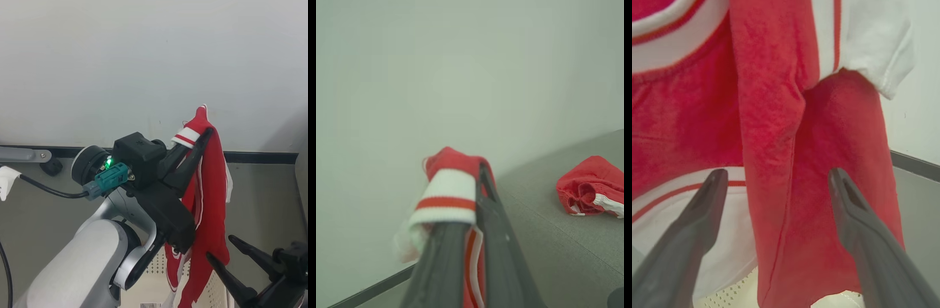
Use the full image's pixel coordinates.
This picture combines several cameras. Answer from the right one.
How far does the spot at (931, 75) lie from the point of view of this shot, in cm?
49.9
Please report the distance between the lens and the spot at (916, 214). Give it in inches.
23.3
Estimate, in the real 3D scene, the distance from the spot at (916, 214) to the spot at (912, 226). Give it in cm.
3.7
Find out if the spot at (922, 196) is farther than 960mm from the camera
nope
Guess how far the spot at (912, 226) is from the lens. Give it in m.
0.571
